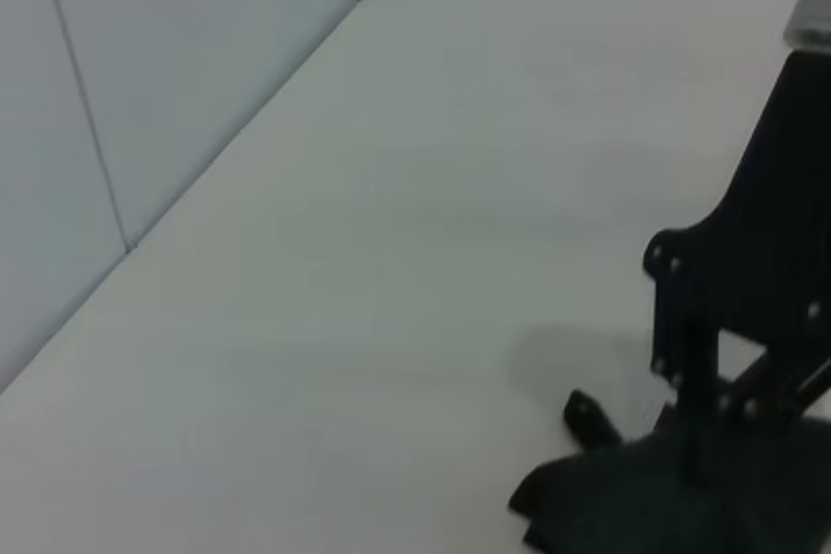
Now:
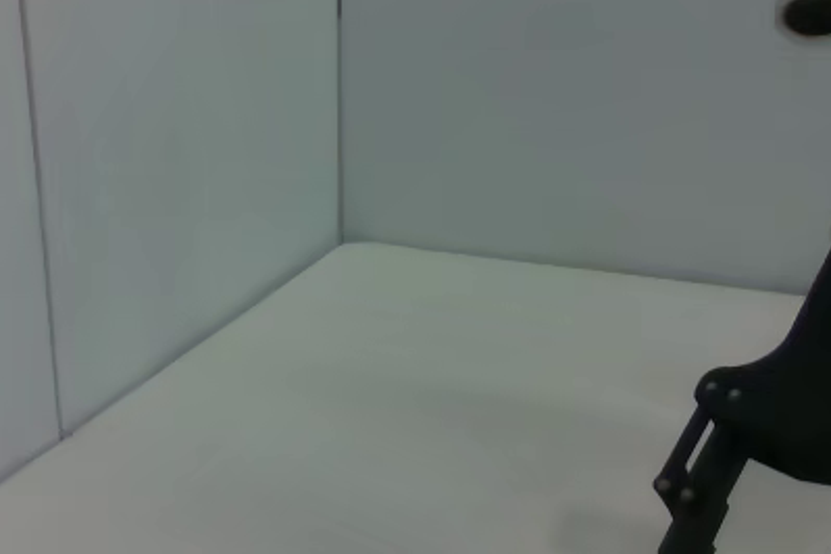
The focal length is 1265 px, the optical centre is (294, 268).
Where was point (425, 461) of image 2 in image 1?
[496, 214]
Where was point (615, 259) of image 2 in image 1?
out of view
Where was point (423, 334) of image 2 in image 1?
[465, 81]
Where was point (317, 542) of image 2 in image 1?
[406, 314]
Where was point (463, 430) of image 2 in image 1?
[527, 175]
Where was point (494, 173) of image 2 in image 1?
out of view
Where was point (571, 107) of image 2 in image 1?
out of view
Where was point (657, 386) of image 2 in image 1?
[715, 95]
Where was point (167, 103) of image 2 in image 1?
out of view
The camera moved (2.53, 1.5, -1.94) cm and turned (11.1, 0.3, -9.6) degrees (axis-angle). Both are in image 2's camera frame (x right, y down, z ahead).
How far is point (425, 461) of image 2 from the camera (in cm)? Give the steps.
In image 1: (496, 214)
Lens distortion: small
Without the rotation = (496, 214) rotated by (-11.1, -0.3, 9.6) degrees = (477, 494)
Parallax in x = 477 - 425 = 52 px
Pixels from centre = 477 - 294 = 183 px
Depth = (focal length * move right - pixels from centre * move ahead) / parallax = (1265 * 2.53 - 183 * (-1.94)) / 52 = (3200.45 - (-355.02)) / 52 = 3555.47 / 52 = 68.4 cm
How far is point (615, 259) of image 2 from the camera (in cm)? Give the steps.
In image 1: out of view, so can't triangulate
Estimated depth: about 95.9 cm
